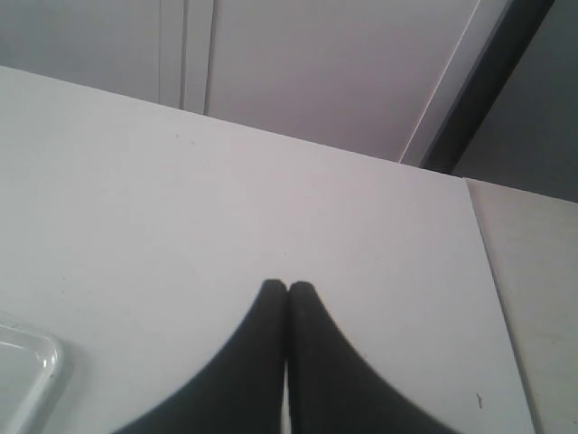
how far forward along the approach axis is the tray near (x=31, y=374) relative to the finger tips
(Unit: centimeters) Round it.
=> The tray near (x=31, y=374) is 20 centimeters ahead.
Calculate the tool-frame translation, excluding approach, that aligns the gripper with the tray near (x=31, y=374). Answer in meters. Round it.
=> The gripper should go 0.21 meters left and 0.20 meters down.
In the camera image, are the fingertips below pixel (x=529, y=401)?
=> No.
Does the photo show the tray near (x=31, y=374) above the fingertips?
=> No.
